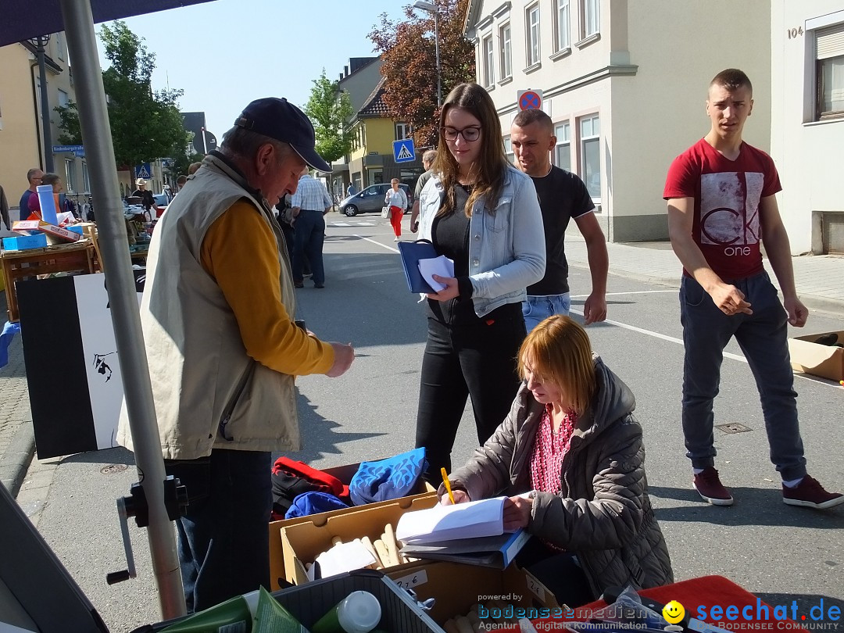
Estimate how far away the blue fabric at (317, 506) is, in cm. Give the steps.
Opposite edges: (284, 518), (349, 505)
Actual size ≈ 26.9 cm
Apparent size = sqrt((349 - 284)^2 + (518 - 505)^2) = 66 px
Focal length ≈ 810 px
Distance = focal length * actual size / apparent size = 810 * 26.9 / 66 = 330.1 cm
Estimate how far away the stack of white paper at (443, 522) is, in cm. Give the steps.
Opposite edges: (396, 528), (503, 515)
Actual size ≈ 32.7 cm
Apparent size = sqrt((503 - 396)^2 + (528 - 515)^2) = 108 px
Distance = focal length * actual size / apparent size = 810 * 32.7 / 108 = 245.3 cm
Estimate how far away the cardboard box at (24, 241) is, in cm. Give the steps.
Opposite edges: (2, 244), (46, 240)
Actual size ≈ 34.5 cm
Apparent size = sqrt((46 - 2)^2 + (244 - 240)^2) = 44 px
Distance = focal length * actual size / apparent size = 810 * 34.5 / 44 = 635.1 cm
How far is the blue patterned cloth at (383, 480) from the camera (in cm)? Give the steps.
Opposite edges: (348, 487), (427, 467)
Actual size ≈ 34.4 cm
Apparent size = sqrt((427 - 348)^2 + (487 - 467)^2) = 81 px
Distance = focal length * actual size / apparent size = 810 * 34.4 / 81 = 344.0 cm
